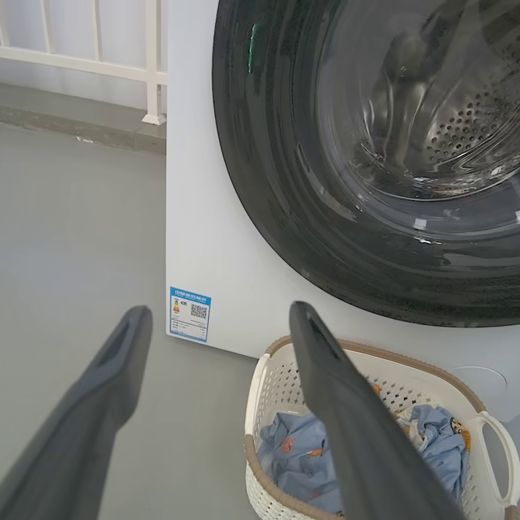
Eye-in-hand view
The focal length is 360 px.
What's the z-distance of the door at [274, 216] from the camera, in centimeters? About 37.8 centimeters.
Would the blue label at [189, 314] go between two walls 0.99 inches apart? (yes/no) No.
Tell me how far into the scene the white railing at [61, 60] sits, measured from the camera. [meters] About 1.126 meters.
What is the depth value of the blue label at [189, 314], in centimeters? About 54.7 centimeters.
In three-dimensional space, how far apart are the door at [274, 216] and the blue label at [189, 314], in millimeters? About 240 millimeters.
